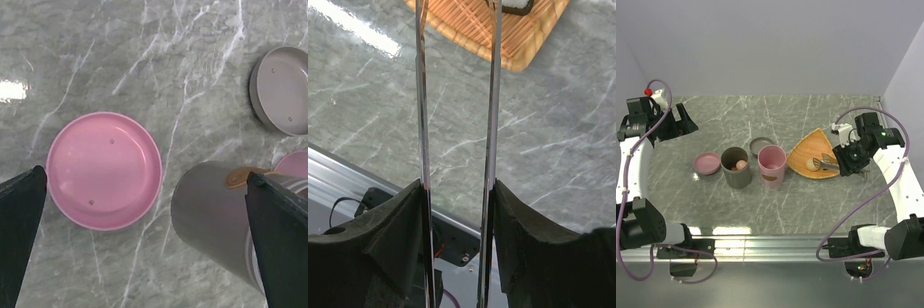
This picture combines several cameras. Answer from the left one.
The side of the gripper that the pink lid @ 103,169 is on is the left.
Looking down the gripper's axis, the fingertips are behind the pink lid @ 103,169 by 11.8 cm.
